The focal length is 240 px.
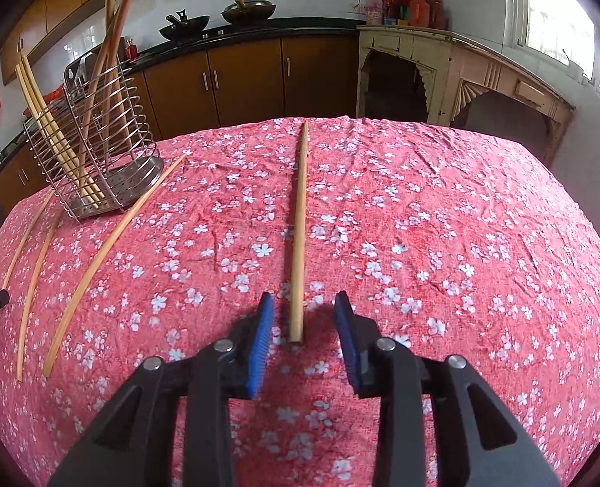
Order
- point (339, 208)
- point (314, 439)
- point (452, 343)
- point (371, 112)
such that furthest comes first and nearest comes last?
point (371, 112) > point (339, 208) > point (452, 343) > point (314, 439)

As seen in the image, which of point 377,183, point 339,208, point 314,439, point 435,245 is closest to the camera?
point 314,439

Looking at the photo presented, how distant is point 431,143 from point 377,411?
291 millimetres

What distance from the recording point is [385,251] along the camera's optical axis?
14.6 cm

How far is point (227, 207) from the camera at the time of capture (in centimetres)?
17.7

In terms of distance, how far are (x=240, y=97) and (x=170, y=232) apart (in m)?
1.176

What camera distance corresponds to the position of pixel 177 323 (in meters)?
0.117

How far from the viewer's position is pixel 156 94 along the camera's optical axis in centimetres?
92.1

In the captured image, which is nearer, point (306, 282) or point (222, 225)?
point (306, 282)

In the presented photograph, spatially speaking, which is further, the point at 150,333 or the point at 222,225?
the point at 222,225

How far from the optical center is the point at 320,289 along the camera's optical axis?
131 mm

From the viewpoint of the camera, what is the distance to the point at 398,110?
776mm

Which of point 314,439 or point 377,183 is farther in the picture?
point 377,183

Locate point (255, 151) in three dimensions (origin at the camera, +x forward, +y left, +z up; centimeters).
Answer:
(22.8, 4.5, 9.2)

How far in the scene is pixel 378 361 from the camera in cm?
6.9

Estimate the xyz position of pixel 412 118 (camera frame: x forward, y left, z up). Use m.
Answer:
(0.791, -0.446, 0.499)

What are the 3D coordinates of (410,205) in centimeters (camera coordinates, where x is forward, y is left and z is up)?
(17.5, -8.7, 3.0)

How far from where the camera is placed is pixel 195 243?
0.511ft

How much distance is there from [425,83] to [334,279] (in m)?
0.658

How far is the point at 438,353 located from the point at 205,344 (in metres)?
0.121

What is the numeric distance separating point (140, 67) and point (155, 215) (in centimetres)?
126.4

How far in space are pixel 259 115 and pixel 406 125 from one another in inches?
42.39

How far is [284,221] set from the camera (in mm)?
165
